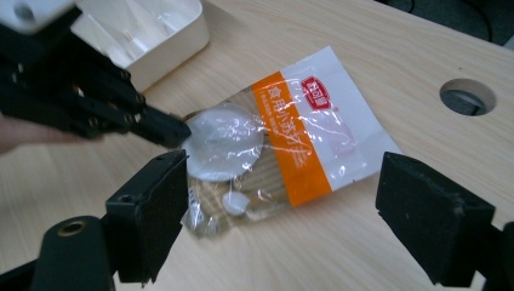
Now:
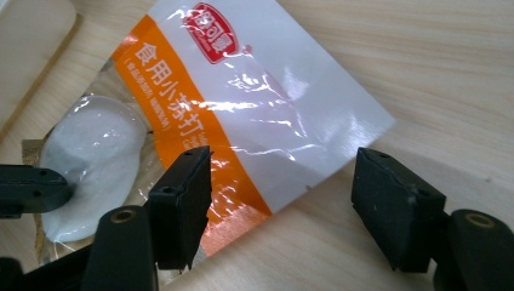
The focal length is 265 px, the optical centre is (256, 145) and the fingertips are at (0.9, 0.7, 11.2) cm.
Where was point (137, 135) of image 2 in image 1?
[258, 134]
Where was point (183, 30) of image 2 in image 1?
[299, 87]
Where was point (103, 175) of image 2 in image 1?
[234, 149]
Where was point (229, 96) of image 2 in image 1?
[320, 131]
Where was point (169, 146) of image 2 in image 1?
[279, 146]
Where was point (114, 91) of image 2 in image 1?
[248, 106]
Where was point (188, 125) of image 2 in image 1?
[291, 138]
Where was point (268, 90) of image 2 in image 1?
[343, 134]
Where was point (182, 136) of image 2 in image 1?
[288, 144]
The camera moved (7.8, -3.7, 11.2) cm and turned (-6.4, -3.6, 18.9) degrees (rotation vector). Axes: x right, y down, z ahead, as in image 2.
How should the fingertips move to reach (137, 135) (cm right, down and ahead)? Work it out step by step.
Same point in image 1: (258, 134)
Lens distortion: small
With the camera's turn undone = (258, 134) rotated by (6.4, 3.6, -18.9) degrees = (266, 102)
Parallax in x = 266 - 137 = 129 px
Pixels from centre = 266 - 256 = 10 px
Depth = (focal length × move right - pixels from centre × move ahead) / parallax = (265 × 7.8 - 10 × 11.2) / 129 = (2067 - 112) / 129 = 1955 / 129 = 15.2 cm
Right of the camera = (x - centre x) × depth / focal length = (137 - 256) × 15.2 / 265 = -6.8 cm
Down from the camera = (y - centre y) × depth / focal length = (135 - 145) × 15.2 / 265 = -0.6 cm
Offset = (right, down, depth) - fingertips = (-6.8, -0.6, 15.2) - (0.9, 0.7, 11.2) = (-7.7, -1.3, 4.0) cm
Between the fingers? no
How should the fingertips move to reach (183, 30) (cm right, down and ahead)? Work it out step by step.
Same point in image 1: (299, 87)
Lens distortion: small
With the camera's turn undone = (299, 87) rotated by (6.4, 3.6, -18.9) degrees = (291, 41)
Parallax in x = 291 - 183 = 108 px
Pixels from centre = 291 - 256 = 35 px
Depth = (focal length × move right - pixels from centre × move ahead) / parallax = (265 × 7.8 - 35 × 11.2) / 108 = (2067 - 392) / 108 = 1675 / 108 = 15.5 cm
Right of the camera = (x - centre x) × depth / focal length = (183 - 256) × 15.5 / 265 = -4.3 cm
Down from the camera = (y - centre y) × depth / focal length = (30 - 145) × 15.5 / 265 = -6.7 cm
Offset = (right, down, depth) - fingertips = (-4.3, -6.7, 15.5) - (0.9, 0.7, 11.2) = (-5.2, -7.4, 4.3) cm
Between the fingers? no
